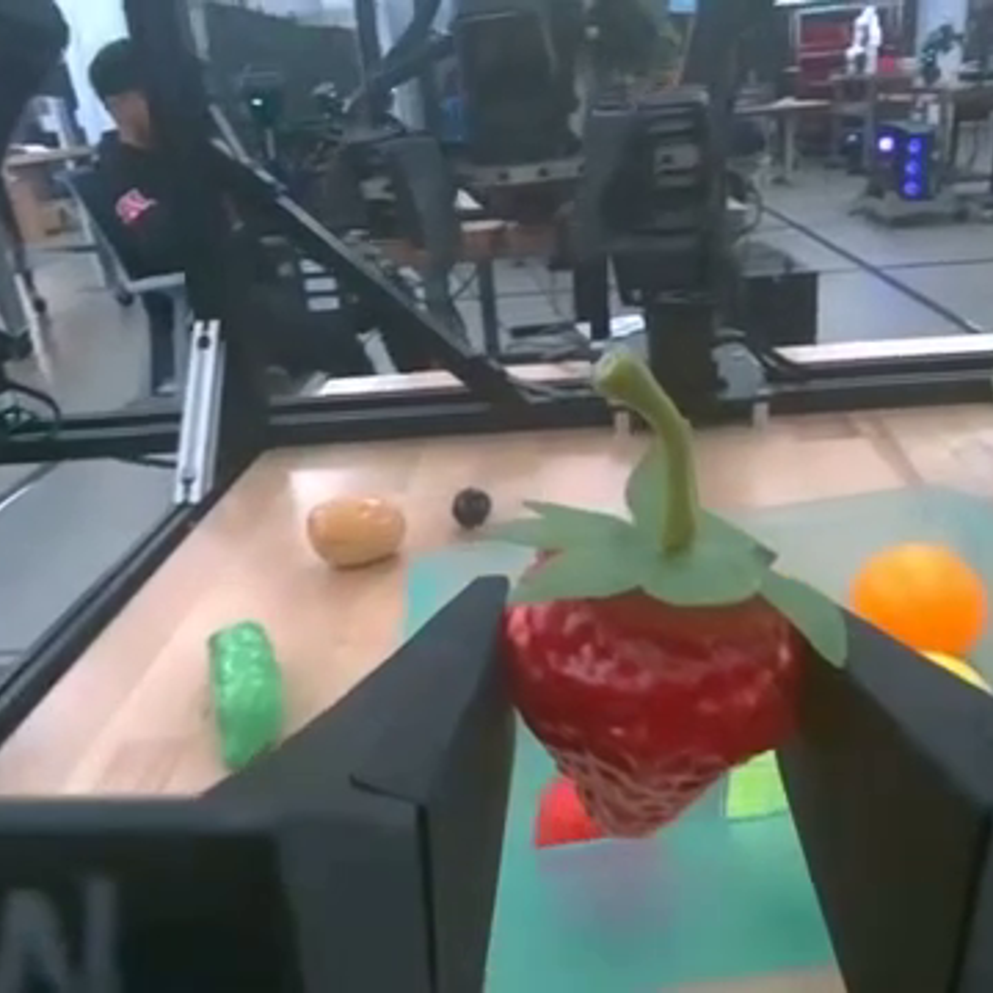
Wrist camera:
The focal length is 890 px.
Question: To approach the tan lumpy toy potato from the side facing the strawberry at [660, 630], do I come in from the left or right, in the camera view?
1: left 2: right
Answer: 2

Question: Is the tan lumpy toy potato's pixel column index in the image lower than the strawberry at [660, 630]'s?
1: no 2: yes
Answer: 2

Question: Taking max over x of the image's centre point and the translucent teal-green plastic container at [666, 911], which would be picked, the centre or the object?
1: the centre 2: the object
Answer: 2

